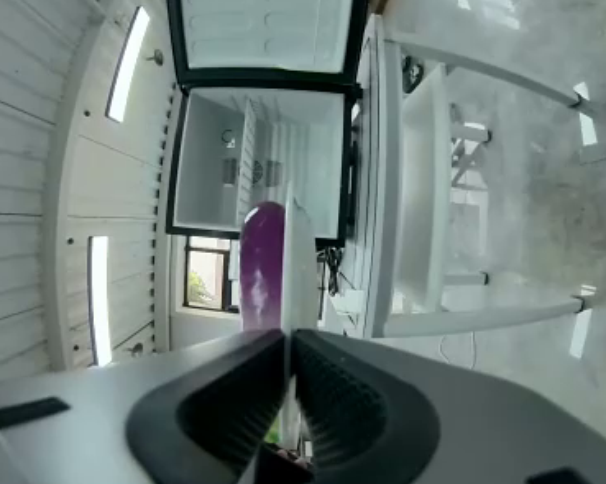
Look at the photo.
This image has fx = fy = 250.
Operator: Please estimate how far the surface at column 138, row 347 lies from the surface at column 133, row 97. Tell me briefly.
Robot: 2981 mm or so.
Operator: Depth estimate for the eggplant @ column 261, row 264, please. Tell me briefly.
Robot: The camera is 156 mm from the eggplant @ column 261, row 264.
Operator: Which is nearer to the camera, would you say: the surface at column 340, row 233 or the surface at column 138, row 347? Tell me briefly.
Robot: the surface at column 340, row 233
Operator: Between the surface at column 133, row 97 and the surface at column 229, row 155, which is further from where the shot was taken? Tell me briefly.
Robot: The surface at column 133, row 97, I'd say.
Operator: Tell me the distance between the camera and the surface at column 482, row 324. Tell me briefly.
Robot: It's about 569 mm away.
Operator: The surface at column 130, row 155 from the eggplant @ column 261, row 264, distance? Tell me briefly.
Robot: They're about 3356 mm apart.
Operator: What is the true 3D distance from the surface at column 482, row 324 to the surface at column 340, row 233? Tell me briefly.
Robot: Approximately 450 mm.
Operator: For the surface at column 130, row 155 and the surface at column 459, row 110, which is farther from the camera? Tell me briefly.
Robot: It's the surface at column 130, row 155.
